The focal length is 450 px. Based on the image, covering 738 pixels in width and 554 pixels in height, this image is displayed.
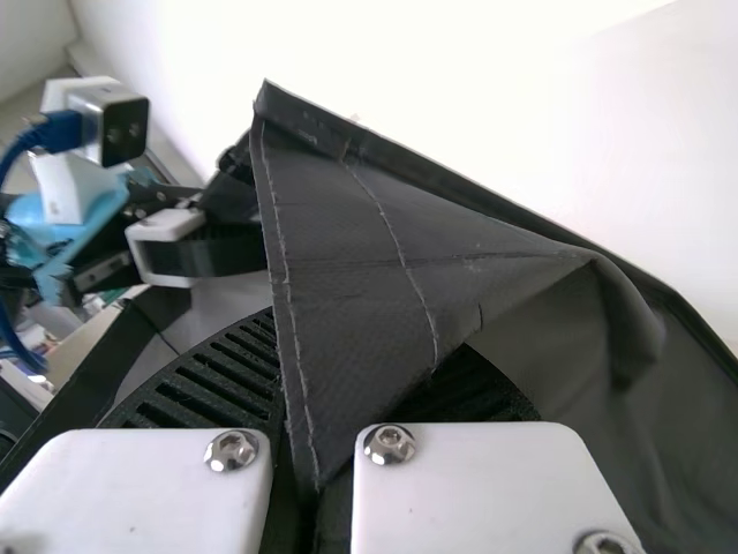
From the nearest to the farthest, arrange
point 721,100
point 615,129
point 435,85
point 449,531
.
1. point 449,531
2. point 721,100
3. point 615,129
4. point 435,85

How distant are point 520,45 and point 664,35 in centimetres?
15.7

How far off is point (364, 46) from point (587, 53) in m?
0.38

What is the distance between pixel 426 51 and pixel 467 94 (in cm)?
8.6

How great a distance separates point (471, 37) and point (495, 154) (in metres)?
0.16

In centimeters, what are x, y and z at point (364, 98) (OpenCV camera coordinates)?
(-0.9, -31.6, 80.5)

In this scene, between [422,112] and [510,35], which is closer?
[510,35]

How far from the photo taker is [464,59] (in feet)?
1.93

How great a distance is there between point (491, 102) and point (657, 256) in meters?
0.28

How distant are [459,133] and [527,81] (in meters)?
0.15

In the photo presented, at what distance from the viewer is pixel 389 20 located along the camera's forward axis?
64.7cm

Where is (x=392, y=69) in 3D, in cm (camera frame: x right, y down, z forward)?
(3.5, -32.3, 70.6)

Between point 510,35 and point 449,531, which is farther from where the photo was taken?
point 510,35

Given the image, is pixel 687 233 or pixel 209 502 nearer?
pixel 209 502

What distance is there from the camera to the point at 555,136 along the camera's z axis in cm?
55.0

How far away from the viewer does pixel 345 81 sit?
820mm

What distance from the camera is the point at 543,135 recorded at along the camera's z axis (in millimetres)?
564

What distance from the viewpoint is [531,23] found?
0.49m

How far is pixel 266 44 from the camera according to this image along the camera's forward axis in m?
0.94

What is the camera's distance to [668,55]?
15.81 inches

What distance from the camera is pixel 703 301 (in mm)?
527

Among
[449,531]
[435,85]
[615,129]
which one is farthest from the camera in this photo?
[435,85]

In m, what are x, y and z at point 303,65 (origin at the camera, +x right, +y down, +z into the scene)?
(-0.131, -0.417, 0.891)
